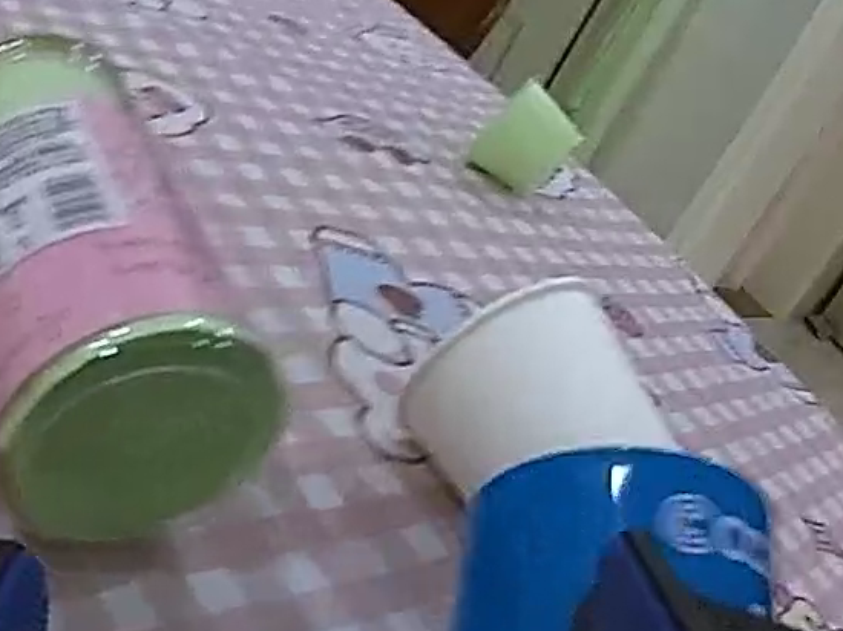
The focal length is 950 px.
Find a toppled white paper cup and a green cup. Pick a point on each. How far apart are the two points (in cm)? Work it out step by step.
Toppled white paper cup: at (534, 377), depth ≈ 24.4 cm
Green cup: at (534, 135), depth ≈ 51.0 cm
Offset across the image ≈ 13.0 cm
Depth offset = 51.0 - 24.4 = 26.6 cm
Distance = √(offset across the image² + depth offset²) = √(13.0² + 26.6²) = 29.6 cm
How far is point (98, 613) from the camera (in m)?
0.19
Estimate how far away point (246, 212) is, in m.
0.37
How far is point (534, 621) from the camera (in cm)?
13.8
